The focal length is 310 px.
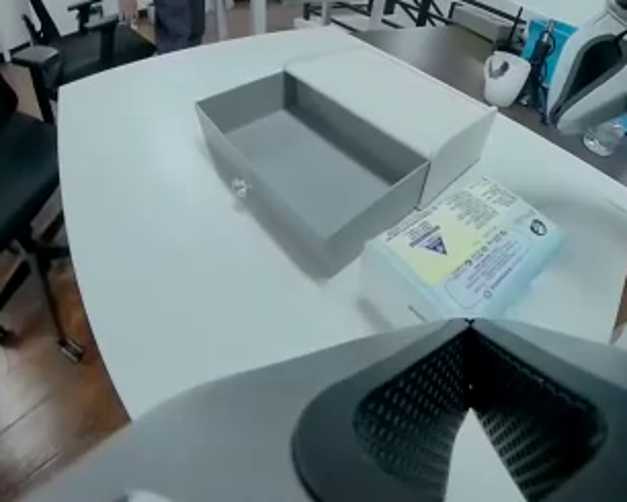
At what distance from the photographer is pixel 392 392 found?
0.077 m

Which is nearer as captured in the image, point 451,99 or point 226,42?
point 451,99

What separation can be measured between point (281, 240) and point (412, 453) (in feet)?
0.754

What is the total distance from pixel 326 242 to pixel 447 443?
158 mm

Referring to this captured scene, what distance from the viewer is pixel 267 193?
0.278 m

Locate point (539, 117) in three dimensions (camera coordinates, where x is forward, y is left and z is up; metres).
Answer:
(0.429, -0.407, 0.244)

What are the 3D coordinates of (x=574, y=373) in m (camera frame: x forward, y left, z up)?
(0.058, -0.060, -0.035)

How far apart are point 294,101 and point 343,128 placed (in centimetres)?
10.0

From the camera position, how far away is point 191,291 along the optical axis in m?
0.274

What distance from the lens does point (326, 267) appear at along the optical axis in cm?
26.5

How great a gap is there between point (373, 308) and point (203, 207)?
192 mm

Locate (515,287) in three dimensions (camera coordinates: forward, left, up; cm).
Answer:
(16.8, -12.2, -2.9)

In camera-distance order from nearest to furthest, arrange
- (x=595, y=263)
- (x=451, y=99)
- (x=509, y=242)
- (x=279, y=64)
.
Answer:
(x=509, y=242) → (x=595, y=263) → (x=451, y=99) → (x=279, y=64)

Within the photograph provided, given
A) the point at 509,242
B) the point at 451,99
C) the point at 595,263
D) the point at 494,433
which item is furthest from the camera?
the point at 451,99

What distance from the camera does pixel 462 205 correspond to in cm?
20.4

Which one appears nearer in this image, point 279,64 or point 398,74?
point 398,74

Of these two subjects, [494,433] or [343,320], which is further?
[343,320]

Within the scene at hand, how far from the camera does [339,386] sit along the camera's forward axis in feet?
0.256

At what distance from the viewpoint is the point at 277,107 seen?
40.7 centimetres

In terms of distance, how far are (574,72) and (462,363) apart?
0.247 m

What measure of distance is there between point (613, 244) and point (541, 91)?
38.7 centimetres

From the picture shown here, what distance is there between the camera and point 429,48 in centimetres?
63.6

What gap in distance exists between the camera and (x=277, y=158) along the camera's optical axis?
358 mm
